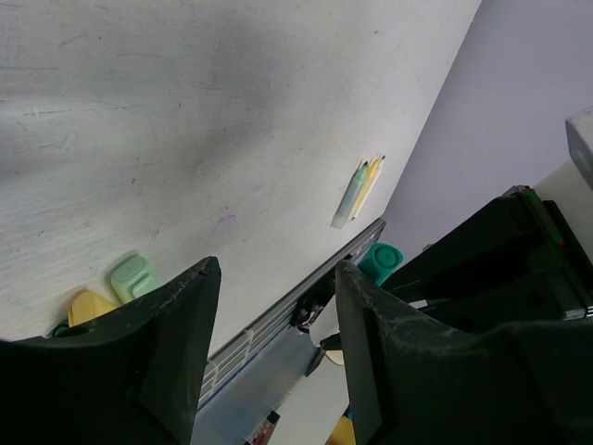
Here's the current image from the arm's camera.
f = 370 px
> Tell me the distance from the camera to the spot at pixel column 75, row 121. (Unit: m)
0.147
> Of the two, the spot at pixel column 96, row 19 and the spot at pixel column 201, row 245, which one is farther back?
spot at pixel column 201, row 245
> Next, the distance between the spot at pixel column 96, row 19 and the spot at pixel column 580, row 119. (Unit: m)
0.178
